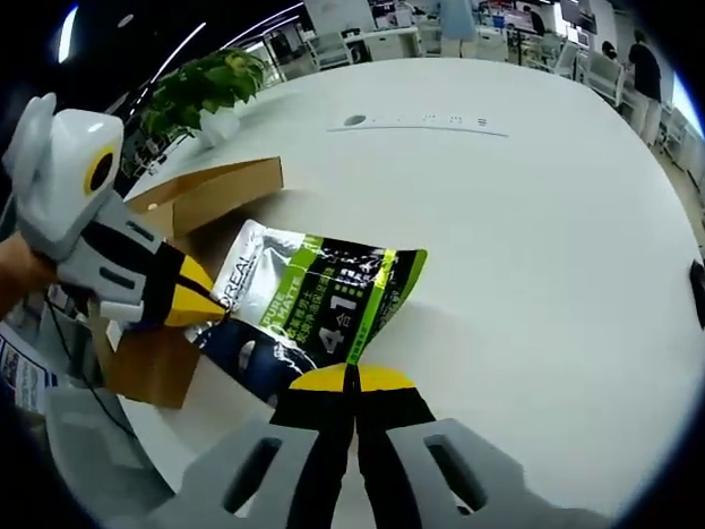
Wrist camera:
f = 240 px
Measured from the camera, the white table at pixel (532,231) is 16.8 cm away.
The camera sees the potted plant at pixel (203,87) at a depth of 38.0 cm.
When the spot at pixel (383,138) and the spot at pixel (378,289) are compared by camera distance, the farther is the spot at pixel (383,138).
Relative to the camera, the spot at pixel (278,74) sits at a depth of 370.9 cm.
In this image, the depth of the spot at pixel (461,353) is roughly 14.1 cm.
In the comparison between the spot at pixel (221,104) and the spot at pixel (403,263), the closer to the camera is the spot at pixel (403,263).
